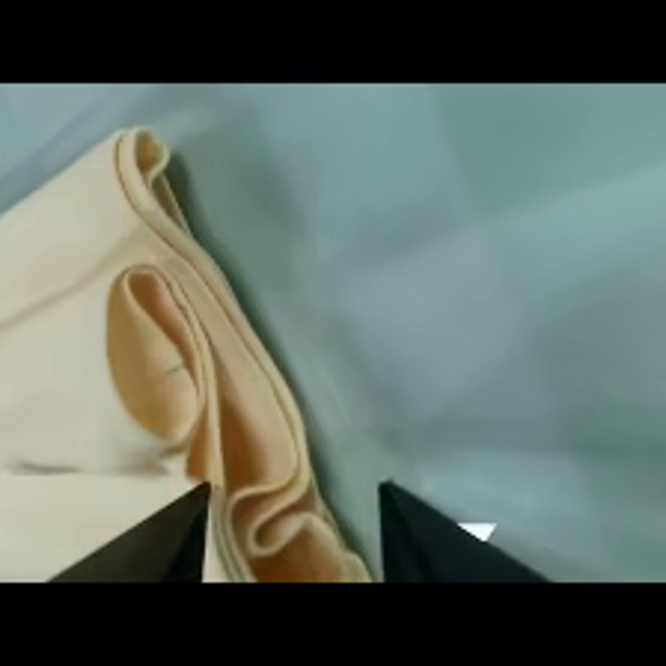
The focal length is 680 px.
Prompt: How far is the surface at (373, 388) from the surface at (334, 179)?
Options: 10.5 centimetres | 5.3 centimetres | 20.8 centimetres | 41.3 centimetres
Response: 5.3 centimetres

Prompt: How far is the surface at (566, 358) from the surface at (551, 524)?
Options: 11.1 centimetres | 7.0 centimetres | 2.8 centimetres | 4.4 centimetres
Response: 4.4 centimetres

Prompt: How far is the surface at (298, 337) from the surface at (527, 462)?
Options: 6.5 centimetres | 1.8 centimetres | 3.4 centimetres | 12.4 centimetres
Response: 6.5 centimetres

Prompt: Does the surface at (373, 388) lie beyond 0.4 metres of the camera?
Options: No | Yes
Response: No

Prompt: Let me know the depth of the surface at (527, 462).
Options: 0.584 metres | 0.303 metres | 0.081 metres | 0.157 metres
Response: 0.157 metres

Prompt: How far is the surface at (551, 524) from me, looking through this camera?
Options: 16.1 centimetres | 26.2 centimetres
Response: 16.1 centimetres

